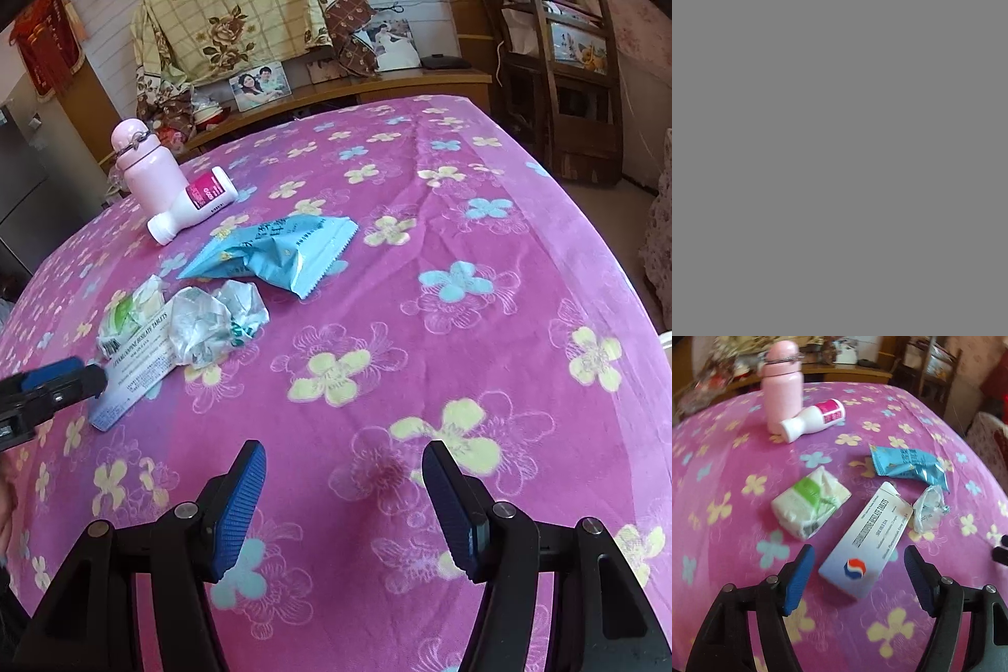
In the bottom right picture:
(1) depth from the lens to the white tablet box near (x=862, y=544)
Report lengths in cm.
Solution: About 14.0 centimetres
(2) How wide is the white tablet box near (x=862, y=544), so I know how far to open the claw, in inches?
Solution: About 1.8 inches
